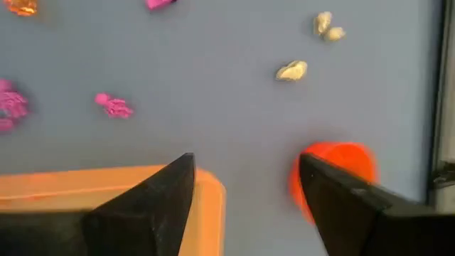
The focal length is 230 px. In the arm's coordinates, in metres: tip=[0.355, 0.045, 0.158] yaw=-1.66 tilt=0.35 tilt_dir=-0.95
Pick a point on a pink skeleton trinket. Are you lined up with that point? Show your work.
Pink skeleton trinket: at (117, 109)
Spot straight below the gripper: (198, 124)
Gap right in the picture ≈ -0.082 m
Gap up in the picture ≈ 0.019 m
Picture right, in the arm's axes = (cos(yaw), sin(yaw)) = (cos(-1.66), sin(-1.66)) = (-0.089, -0.996)
Picture up, in the arm's axes = (-sin(yaw), cos(yaw)) = (0.996, -0.089)
Move = gap right × picture right + gap up × picture up = -0.082 × (-0.089, -0.996) + 0.019 × (0.996, -0.089) = (0.026, 0.080) m
Goal = tip + move = (0.355, 0.045) + (0.026, 0.080) = (0.381, 0.125) m
Length of the move = √(0.026² + 0.080²) = 0.084 m
Lined up (within 0.02 m)? 0.084 ≥ 0.02, so no
